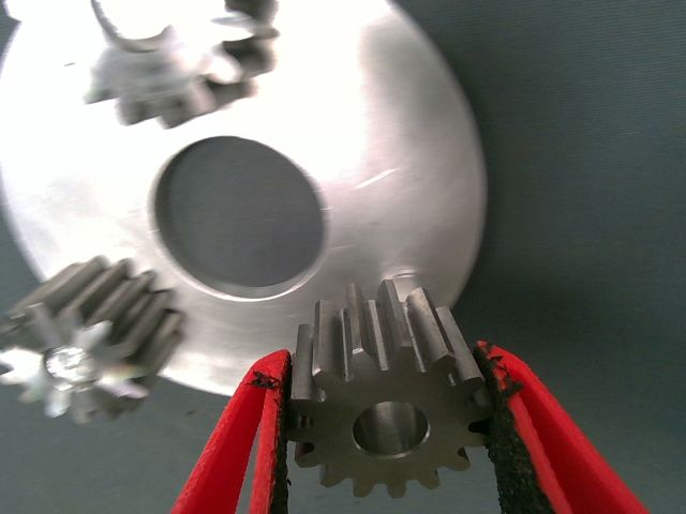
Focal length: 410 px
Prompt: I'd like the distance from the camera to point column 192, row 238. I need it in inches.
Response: It's roughly 4.9 inches from the lens.

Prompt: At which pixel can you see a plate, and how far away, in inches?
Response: column 407, row 202, 4.6 inches

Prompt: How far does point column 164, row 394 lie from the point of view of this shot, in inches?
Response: I'd estimate 6.1 inches.

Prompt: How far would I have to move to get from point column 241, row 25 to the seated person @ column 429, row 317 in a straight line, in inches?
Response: I don't see any seated person in this image.

